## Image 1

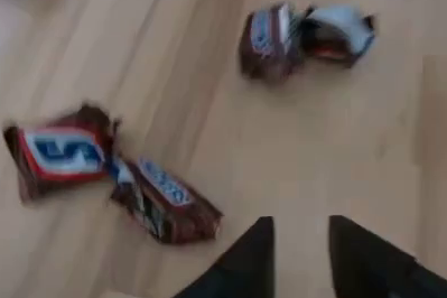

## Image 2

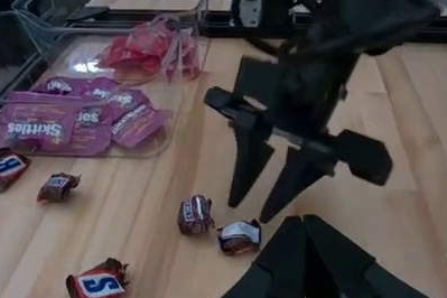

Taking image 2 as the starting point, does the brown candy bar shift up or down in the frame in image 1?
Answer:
up
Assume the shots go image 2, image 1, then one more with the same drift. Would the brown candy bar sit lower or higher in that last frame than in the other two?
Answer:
higher
